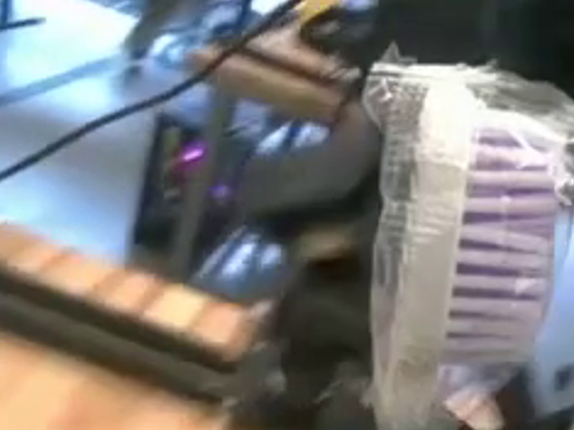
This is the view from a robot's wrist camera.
Between the toothbrush at (x=455, y=221) and the spot at pixel (x=174, y=301), the one that lies farther from the camera is the spot at pixel (x=174, y=301).
The camera is separated from the spot at pixel (x=267, y=211) by 7.1 inches.
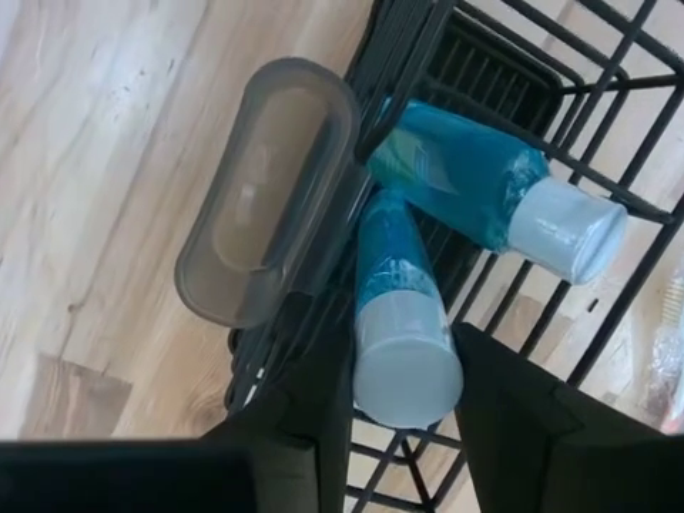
Between the spot at pixel (x=157, y=355) and the blue tube at (x=398, y=321), the one that lies farther from the camera is the spot at pixel (x=157, y=355).
The camera is separated from the spot at pixel (x=97, y=338) by 7.8 inches.
